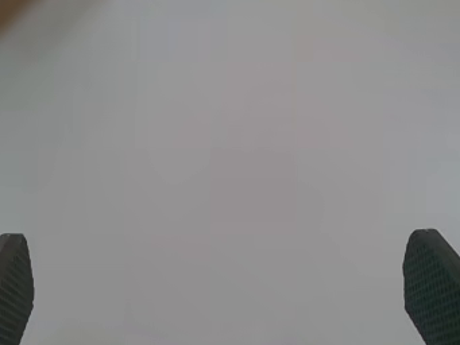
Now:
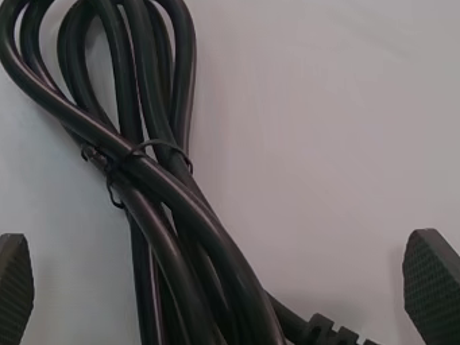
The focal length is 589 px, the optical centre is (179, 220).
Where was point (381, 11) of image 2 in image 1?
out of view
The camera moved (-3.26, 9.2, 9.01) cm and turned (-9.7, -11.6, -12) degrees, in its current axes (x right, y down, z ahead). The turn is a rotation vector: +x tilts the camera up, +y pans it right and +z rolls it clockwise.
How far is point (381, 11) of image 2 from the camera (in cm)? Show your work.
In image 1: out of view, so can't triangulate
Estimated depth: about 18.6 cm
